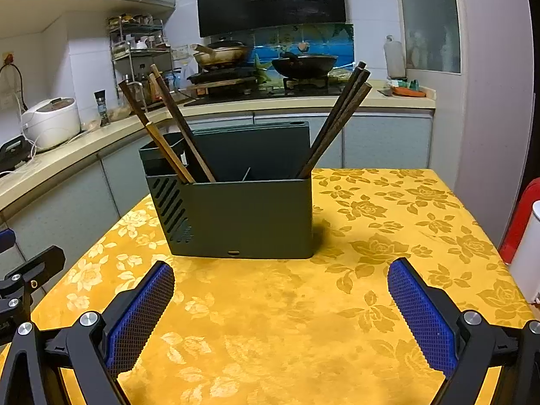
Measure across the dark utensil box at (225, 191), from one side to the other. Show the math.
Physical size ≈ 17.1 cm
Edges: (223, 128), (228, 257)
Size in the image = √((228 - 223)² + (257 - 128)²) = 129 px
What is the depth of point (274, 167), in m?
0.335
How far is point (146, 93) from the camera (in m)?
1.247
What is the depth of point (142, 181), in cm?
102.6
